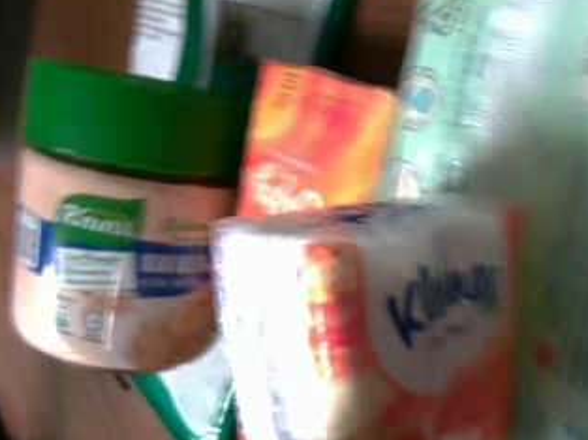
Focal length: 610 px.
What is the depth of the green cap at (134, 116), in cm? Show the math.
True size: about 2.4 cm
Edges: (124, 168), (142, 77)
Apparent size = sqrt((142 - 124)^2 + (168 - 77)^2) = 93 px
Distance from the camera = focal length * true size / apparent size = 610 * 2.4 / 93 = 15.7 cm
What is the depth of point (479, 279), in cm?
9.5
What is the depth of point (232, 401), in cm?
21.5
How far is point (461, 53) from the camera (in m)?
0.121
